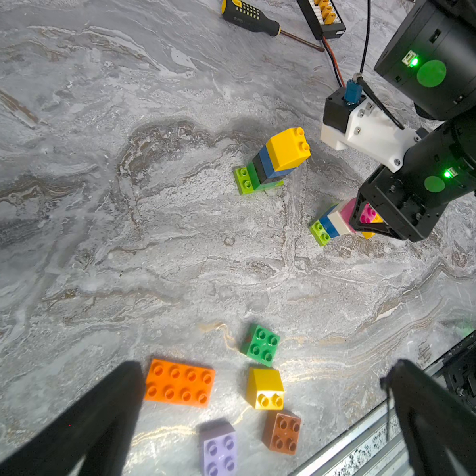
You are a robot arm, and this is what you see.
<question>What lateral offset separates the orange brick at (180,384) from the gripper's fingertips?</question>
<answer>In the left-right direction, the orange brick at (180,384) is displaced from the claw by 0.084 m to the left.</answer>
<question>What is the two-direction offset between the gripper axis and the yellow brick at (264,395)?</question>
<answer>To center the yellow brick at (264,395) on the tool axis, the gripper moves 0.004 m to the left and 0.177 m down.</answer>
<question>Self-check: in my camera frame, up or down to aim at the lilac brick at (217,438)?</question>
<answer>The gripper, to aim squarely at the lilac brick at (217,438), must move in the image down.</answer>
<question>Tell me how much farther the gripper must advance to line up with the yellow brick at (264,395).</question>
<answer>The remaining forward travel before the fingers are even with the yellow brick at (264,395) is 0.105 m.</answer>
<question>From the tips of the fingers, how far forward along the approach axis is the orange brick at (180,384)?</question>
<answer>The along-axis distance from the fingertips to the orange brick at (180,384) works out to 0.100 m.</answer>
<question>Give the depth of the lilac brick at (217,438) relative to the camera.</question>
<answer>The range from the camera to the lilac brick at (217,438) is 0.250 m.</answer>
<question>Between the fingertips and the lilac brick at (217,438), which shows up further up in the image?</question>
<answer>In the image, the fingertips appear further up.</answer>
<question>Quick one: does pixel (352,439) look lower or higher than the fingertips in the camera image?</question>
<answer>Pixel (352,439) is lower in the camera image.</answer>
